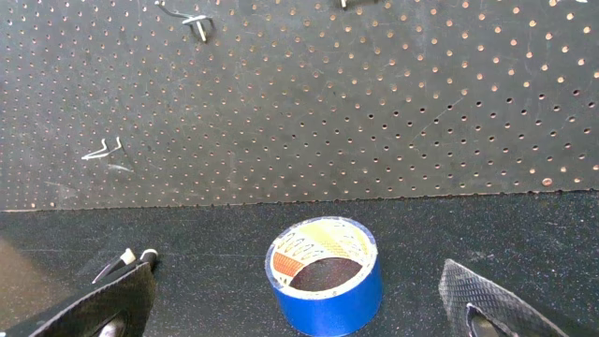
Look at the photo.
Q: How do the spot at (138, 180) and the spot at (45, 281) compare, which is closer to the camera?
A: the spot at (45, 281)
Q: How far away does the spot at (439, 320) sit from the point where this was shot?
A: 23 cm
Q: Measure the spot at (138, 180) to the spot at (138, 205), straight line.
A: 5 cm
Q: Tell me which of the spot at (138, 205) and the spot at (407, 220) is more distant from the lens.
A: the spot at (138, 205)
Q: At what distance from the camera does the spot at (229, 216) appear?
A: 41 cm
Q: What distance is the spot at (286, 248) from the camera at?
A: 27 cm
